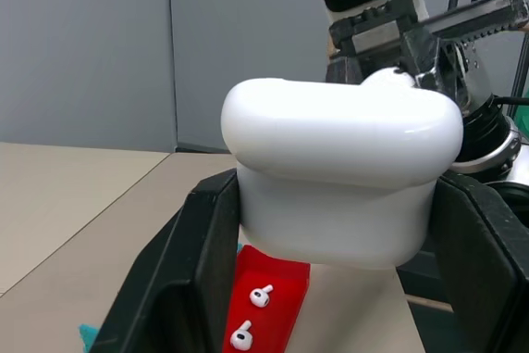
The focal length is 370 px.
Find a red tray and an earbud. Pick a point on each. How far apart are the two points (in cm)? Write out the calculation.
Red tray: at (265, 352), depth: about 27.4 cm
Earbud: at (241, 340), depth: about 27.6 cm
Difference across the image: about 2.0 cm
Depth difference = 27.6 - 27.4 = 0.2 cm
Total distance = sqrt(difference across the image^2 + depth difference^2) = sqrt(2.0^2 + 0.2^2) = 2.0 cm
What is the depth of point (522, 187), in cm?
28.6
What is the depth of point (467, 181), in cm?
8.6
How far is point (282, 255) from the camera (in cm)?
9.9
